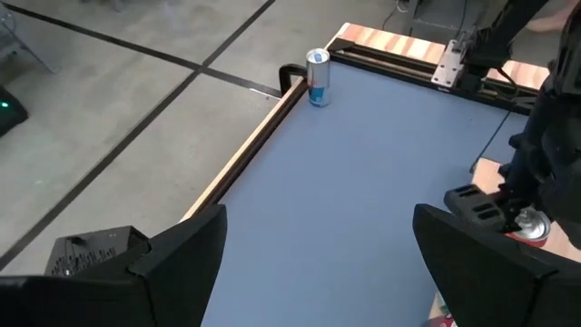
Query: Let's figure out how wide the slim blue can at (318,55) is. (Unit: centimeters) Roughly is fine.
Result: 5
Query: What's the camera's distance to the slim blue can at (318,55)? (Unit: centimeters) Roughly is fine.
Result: 66
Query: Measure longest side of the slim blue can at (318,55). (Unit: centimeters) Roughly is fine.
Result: 14
